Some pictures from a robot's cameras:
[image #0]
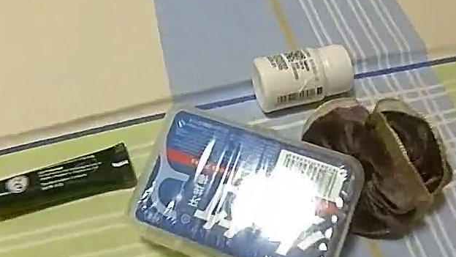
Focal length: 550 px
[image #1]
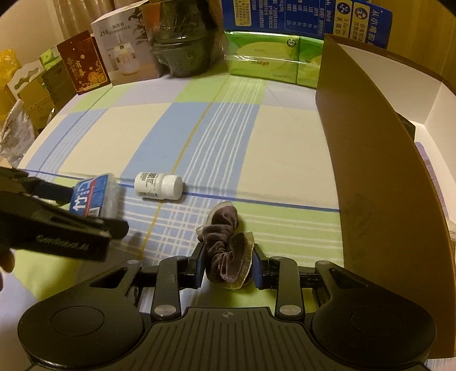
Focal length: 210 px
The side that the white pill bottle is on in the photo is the left.
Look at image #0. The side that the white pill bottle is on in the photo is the right.
